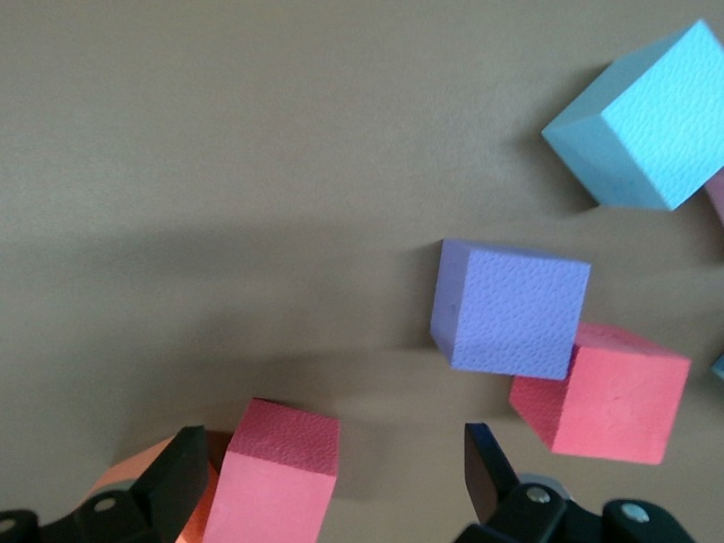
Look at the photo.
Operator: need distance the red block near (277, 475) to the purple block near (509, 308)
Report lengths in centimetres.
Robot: ~14.6 centimeters
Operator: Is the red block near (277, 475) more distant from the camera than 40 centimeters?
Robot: No
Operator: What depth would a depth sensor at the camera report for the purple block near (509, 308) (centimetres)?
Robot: ~21.3 centimeters
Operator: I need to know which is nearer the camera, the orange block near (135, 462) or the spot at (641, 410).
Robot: The spot at (641, 410)
